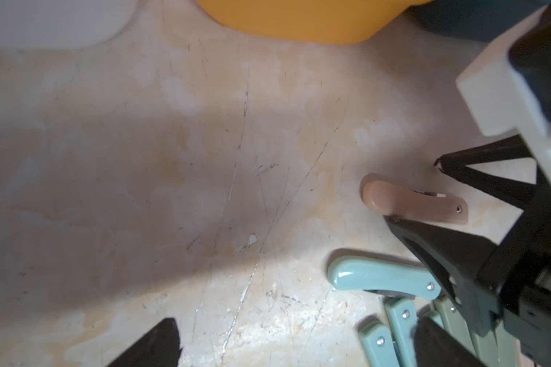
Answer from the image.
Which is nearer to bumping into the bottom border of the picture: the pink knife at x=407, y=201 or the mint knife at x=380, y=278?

The mint knife.

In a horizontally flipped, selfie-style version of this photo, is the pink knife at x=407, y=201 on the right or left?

Left.

